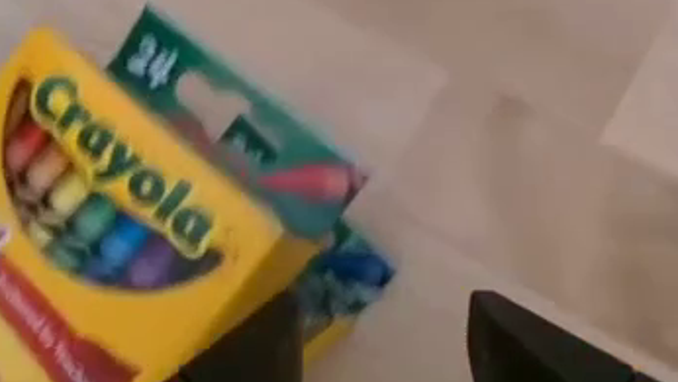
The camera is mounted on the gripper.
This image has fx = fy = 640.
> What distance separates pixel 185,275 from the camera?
around 11.6cm
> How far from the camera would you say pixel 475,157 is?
around 18.9cm
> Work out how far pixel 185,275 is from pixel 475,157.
around 10.3cm
